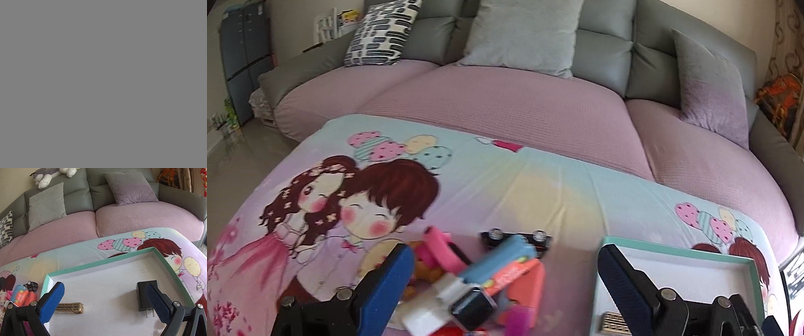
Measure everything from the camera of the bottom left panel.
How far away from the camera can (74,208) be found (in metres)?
0.809

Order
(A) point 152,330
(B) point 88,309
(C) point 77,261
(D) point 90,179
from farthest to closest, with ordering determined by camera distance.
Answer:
(D) point 90,179
(C) point 77,261
(B) point 88,309
(A) point 152,330

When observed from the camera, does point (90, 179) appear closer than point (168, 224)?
No

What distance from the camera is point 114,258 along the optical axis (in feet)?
0.762

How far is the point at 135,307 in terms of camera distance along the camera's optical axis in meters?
0.158

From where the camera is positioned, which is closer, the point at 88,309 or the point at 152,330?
the point at 152,330

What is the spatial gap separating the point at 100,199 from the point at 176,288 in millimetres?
890

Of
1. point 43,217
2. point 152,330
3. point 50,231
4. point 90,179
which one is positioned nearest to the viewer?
point 152,330

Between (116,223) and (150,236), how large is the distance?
20.0 centimetres

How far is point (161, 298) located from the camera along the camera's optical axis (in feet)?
0.226

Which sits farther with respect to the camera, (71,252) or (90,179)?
(90,179)

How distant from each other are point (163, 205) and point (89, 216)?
23.18 inches

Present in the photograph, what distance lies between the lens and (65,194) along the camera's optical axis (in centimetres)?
79.8

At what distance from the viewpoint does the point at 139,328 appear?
12.3cm

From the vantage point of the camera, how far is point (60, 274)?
0.233 m

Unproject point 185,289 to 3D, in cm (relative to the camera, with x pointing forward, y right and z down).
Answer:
(12.8, 15.6, 7.0)

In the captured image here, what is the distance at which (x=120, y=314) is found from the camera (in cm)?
15.4

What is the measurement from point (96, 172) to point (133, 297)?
1.087 m

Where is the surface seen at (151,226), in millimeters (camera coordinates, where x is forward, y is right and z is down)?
(417, 226, -122)

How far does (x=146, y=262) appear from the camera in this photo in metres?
0.234

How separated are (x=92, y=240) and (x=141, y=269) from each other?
0.219 m

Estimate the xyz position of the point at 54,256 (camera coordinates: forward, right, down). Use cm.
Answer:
(33.8, -18.4, 1.5)

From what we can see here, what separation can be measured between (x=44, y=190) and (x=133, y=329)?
1198 millimetres
